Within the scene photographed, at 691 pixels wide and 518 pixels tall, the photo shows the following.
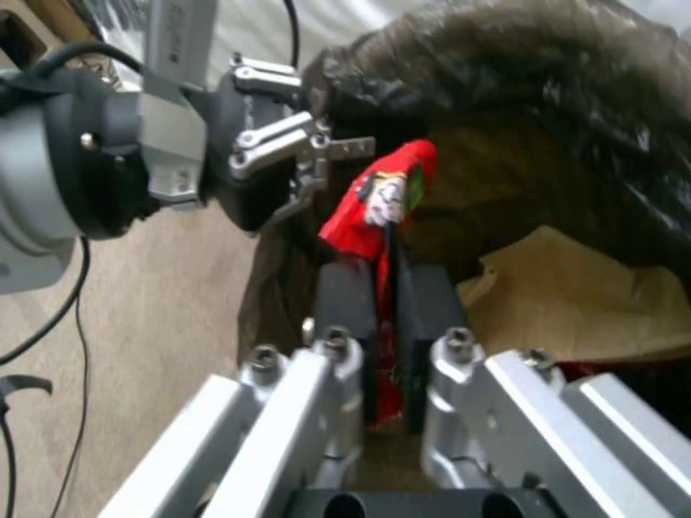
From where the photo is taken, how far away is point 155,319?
881 mm

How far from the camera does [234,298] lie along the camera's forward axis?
0.808 meters

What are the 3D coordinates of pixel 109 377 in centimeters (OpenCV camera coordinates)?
(-59.3, 22.5, 85.2)

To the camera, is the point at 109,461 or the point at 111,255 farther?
the point at 111,255

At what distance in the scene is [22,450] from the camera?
0.853 meters

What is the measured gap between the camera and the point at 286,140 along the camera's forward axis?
0.717 feet

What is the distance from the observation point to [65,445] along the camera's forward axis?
809 mm

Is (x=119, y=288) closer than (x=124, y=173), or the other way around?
(x=124, y=173)

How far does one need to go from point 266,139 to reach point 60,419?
3.226 ft

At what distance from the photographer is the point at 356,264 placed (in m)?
0.124

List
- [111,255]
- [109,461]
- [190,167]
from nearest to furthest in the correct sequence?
[190,167] < [109,461] < [111,255]

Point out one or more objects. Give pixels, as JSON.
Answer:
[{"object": "red wrapper", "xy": [381, 201]}]

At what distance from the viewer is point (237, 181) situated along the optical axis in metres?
0.222

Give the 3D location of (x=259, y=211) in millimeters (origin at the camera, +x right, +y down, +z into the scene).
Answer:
(-62, -23, 241)

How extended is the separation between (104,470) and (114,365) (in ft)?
0.661

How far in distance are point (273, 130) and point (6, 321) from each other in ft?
4.737

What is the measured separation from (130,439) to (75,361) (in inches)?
13.15

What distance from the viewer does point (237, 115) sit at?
225 mm
